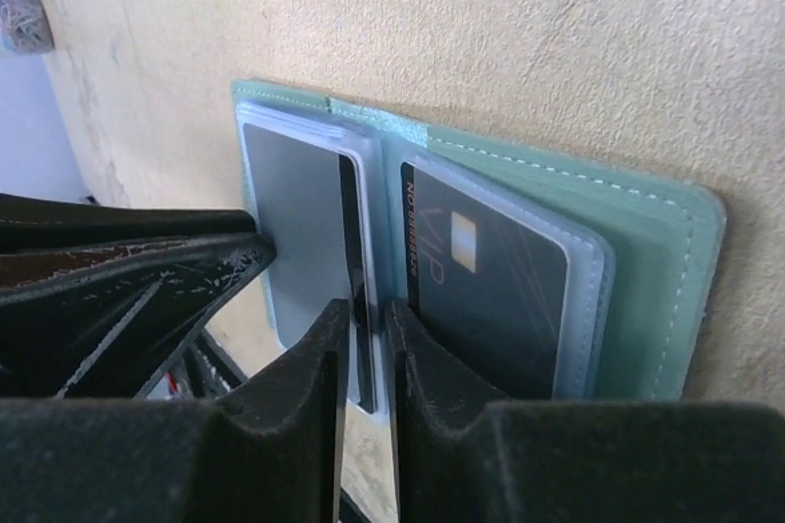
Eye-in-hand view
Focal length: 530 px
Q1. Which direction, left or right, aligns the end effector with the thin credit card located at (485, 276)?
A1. right

